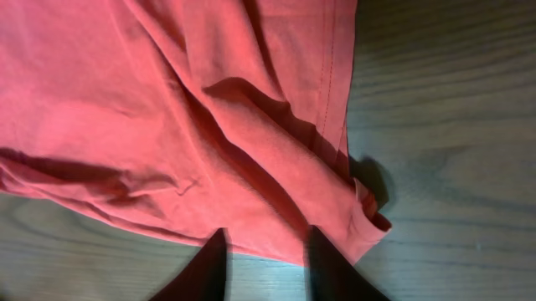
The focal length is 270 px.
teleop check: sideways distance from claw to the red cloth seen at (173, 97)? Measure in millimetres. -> Left: 66 millimeters
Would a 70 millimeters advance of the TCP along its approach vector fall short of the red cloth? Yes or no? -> Yes
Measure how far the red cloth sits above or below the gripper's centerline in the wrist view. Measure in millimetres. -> Up: 24 millimeters
